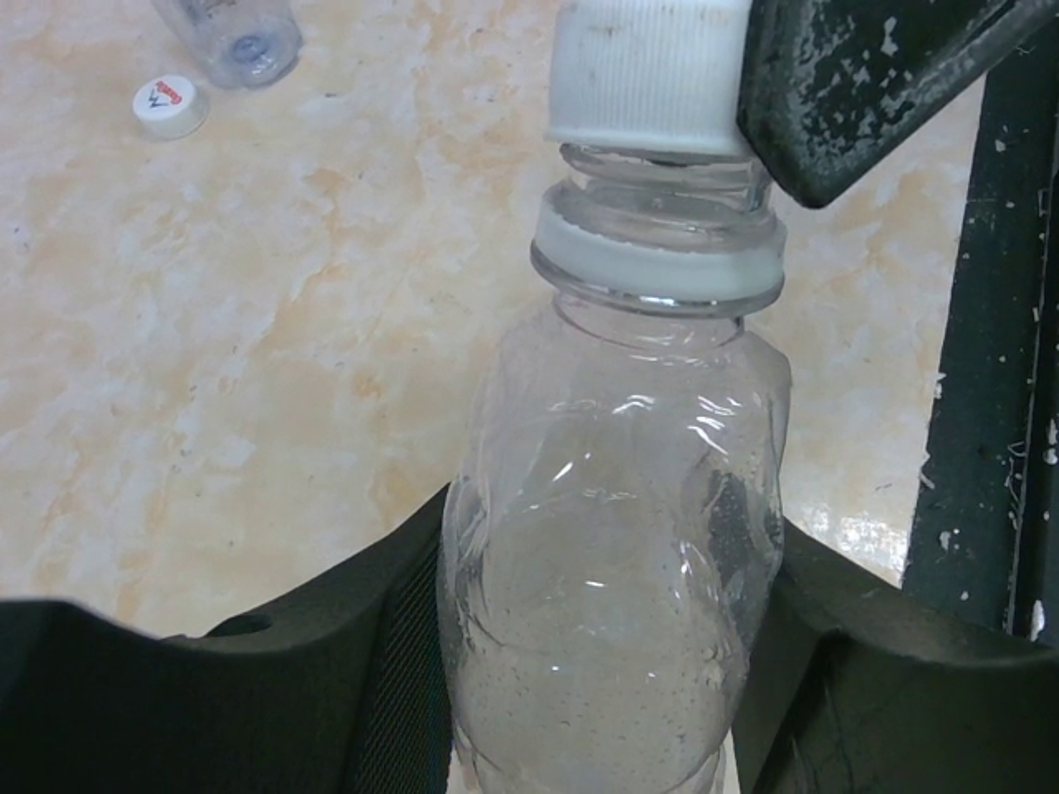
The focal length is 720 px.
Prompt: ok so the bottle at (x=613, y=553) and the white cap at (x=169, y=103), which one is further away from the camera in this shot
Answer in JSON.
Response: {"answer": "white cap"}

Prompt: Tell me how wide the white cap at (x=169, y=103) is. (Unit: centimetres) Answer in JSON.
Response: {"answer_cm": 3.3}

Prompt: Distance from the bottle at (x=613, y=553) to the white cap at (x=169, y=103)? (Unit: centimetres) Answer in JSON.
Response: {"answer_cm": 37.0}

